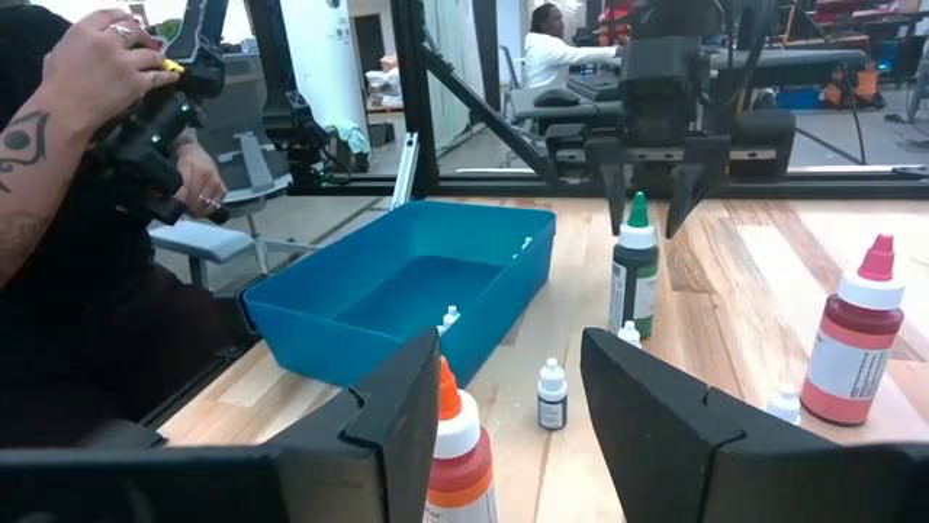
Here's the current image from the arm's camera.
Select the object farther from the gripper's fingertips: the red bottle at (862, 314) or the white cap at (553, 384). the red bottle
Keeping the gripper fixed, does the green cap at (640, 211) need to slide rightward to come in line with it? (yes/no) no
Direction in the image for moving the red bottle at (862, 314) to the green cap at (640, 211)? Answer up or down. up
